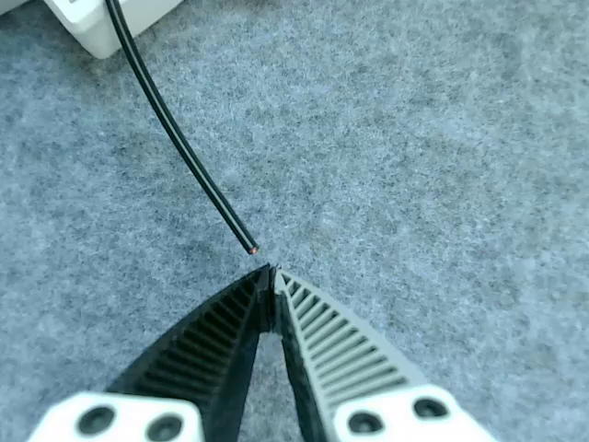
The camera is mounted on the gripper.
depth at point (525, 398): 15 cm
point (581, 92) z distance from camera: 16 cm
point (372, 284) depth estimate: 15 cm
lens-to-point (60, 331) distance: 15 cm
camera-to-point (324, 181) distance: 15 cm
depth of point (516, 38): 16 cm
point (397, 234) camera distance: 15 cm
